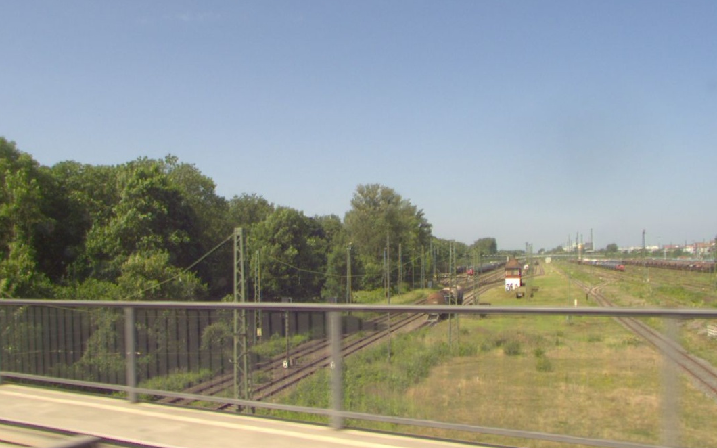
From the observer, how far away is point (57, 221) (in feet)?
237

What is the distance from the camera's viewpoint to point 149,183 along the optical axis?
74360mm

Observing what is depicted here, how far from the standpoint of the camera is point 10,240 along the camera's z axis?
66139 mm

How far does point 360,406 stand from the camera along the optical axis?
1584 inches

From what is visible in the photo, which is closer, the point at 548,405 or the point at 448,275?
the point at 548,405

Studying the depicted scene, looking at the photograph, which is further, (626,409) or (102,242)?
(102,242)

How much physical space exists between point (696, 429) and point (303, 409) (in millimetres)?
21770

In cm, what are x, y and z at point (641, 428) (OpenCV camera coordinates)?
(1551, 1091, 3764)

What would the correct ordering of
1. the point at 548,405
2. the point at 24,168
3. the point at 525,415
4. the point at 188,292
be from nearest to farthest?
the point at 525,415 < the point at 548,405 < the point at 188,292 < the point at 24,168

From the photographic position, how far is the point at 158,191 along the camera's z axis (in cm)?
7678

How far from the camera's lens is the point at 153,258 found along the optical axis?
58.3 m

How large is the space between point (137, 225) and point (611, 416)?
51.9 metres

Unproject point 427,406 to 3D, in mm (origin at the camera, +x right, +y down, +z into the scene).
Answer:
(4527, 11574, 43694)

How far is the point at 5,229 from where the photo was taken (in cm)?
7164

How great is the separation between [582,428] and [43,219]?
198 feet

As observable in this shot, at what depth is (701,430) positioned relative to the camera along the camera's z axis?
37692 millimetres

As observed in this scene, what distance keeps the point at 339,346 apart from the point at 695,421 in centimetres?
4039

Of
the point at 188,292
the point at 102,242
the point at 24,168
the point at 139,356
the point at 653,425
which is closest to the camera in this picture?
the point at 139,356

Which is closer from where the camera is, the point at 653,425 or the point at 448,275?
the point at 653,425

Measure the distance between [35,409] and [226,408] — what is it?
1589 inches

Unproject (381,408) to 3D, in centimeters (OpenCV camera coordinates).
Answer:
(141, 1095, 4050)

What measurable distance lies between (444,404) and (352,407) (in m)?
7.66

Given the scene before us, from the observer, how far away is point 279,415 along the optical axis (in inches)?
1578
